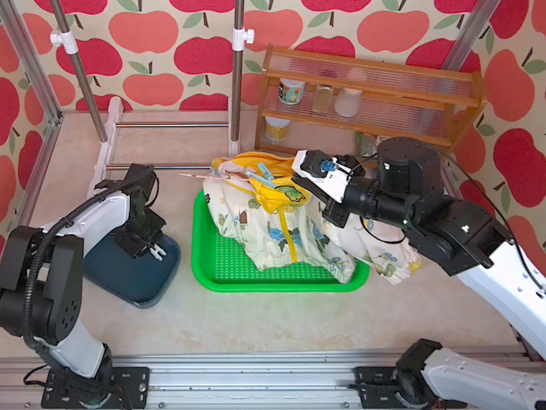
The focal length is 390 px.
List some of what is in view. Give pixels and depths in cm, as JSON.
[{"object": "small glass jar", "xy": [323, 92], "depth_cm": 97.0}, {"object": "white and steel clothes rack", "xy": [62, 37], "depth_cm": 82.0}, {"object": "aluminium frame post", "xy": [23, 39], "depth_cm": 103.8}, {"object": "white plastic bottle", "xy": [348, 101], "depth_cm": 100.8}]
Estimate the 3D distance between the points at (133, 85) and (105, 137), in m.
0.20
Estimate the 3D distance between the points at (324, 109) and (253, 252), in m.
0.41
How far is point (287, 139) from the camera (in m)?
1.15
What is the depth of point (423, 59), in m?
1.12
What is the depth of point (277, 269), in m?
0.91
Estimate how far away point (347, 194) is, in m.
0.57
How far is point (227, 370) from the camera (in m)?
0.79
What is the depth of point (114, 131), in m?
1.15
